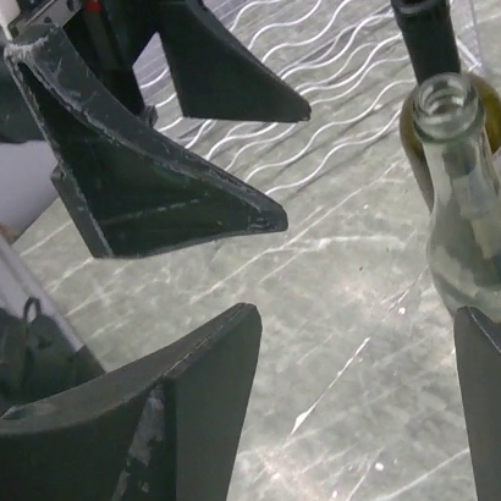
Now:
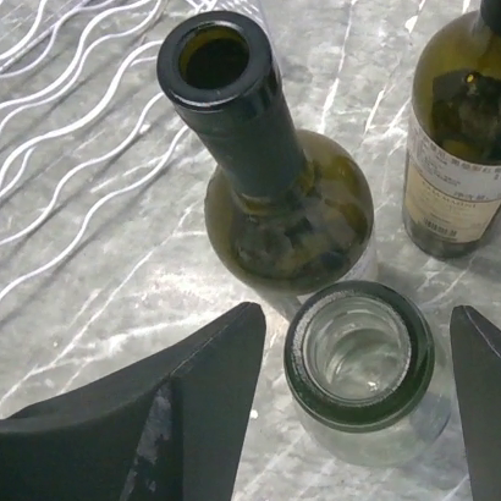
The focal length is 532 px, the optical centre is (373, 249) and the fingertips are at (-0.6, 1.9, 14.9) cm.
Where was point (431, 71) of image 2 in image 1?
out of view
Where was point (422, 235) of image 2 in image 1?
out of view
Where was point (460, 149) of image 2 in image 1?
out of view
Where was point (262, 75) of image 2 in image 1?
[437, 0]
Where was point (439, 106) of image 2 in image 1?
out of view
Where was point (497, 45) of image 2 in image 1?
out of view
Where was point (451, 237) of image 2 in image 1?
out of view
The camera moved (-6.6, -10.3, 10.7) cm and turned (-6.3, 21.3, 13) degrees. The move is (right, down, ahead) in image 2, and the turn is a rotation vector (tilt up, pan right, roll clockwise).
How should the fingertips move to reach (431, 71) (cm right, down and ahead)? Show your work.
Match in image 1: out of view, so can't triangulate
Estimated depth ≈ 24.0 cm
Right of the camera = (x − centre x) × depth ÷ focal length = (431 − 373) × 24.0 ÷ 532 = 2.6 cm
Down from the camera = (y − centre y) × depth ÷ focal length = (71 − 249) × 24.0 ÷ 532 = -8.0 cm
Offset = (right, down, depth) − fingertips = (2.6, -8.0, 24.0) − (-0.6, 1.9, 14.9) = (3.2, -9.9, 9.1) cm
Between the fingers? no
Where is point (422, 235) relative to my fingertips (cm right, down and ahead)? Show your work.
Match in image 1: out of view, so can't triangulate
Estimated depth ≈ 38.6 cm
Right of the camera = (x − centre x) × depth ÷ focal length = (422 − 373) × 38.6 ÷ 532 = 3.6 cm
Down from the camera = (y − centre y) × depth ÷ focal length = (235 − 249) × 38.6 ÷ 532 = -1.0 cm
Offset = (right, down, depth) − fingertips = (3.6, -1.0, 38.6) − (-0.6, 1.9, 14.9) = (4.2, -2.9, 23.7) cm
Between the fingers? no
